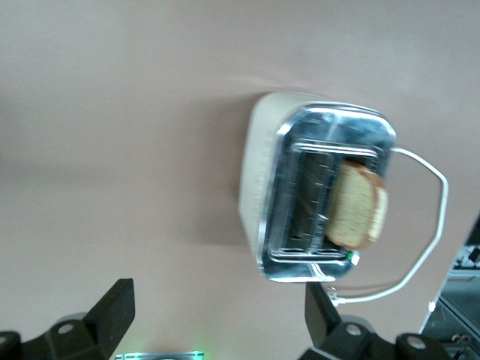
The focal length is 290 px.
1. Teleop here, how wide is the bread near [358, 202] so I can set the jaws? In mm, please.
~64 mm.
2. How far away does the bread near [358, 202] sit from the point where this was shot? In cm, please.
~34.2 cm.
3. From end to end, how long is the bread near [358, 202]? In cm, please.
~10.1 cm.
